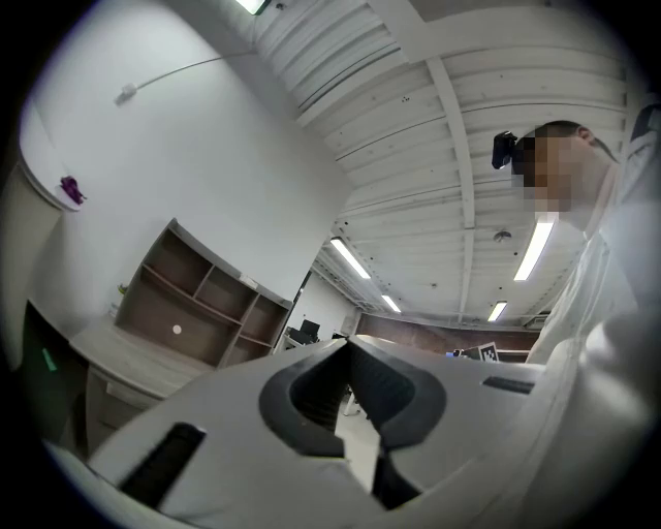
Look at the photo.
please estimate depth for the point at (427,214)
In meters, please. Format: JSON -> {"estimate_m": 1.79}
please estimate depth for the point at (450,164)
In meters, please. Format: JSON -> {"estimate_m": 1.17}
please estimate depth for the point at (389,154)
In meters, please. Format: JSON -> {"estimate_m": 1.37}
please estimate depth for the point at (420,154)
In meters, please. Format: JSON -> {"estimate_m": 1.23}
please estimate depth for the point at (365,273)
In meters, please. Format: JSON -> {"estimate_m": 2.80}
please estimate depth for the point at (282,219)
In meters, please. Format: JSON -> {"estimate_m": 1.15}
